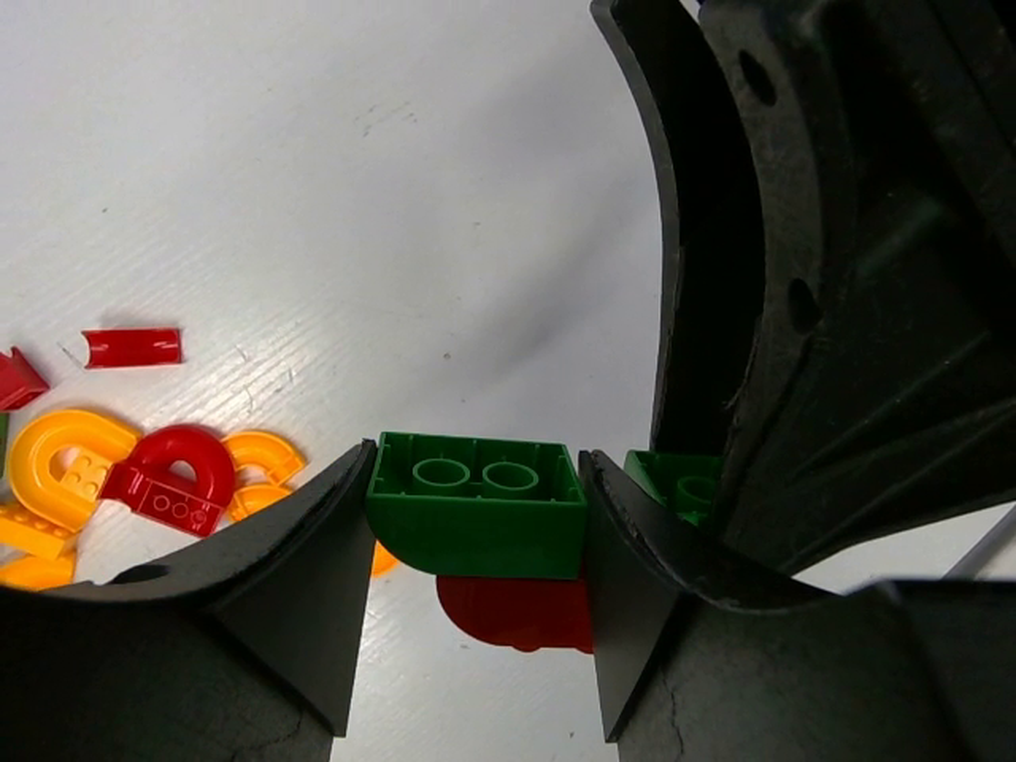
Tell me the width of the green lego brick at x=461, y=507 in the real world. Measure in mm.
The green lego brick at x=461, y=507 is roughly 46 mm across.

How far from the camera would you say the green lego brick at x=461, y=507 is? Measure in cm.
The green lego brick at x=461, y=507 sits 12.8 cm from the camera.

